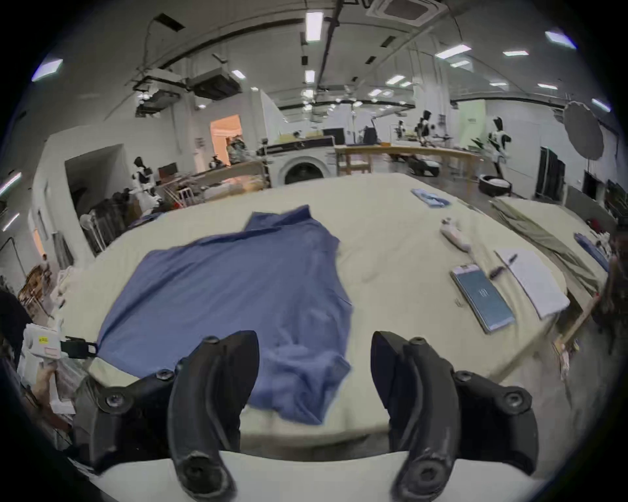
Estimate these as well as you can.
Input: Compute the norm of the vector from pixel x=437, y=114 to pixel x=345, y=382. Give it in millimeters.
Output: 7265 mm
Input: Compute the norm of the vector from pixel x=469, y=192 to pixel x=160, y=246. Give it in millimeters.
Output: 2978 mm
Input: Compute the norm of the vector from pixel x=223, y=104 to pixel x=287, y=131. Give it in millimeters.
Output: 3014 mm
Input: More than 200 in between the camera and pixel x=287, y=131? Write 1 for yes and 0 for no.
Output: 1
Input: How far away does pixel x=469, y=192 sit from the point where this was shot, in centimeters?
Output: 177.0 cm
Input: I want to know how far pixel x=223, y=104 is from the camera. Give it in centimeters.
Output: 453.9 cm
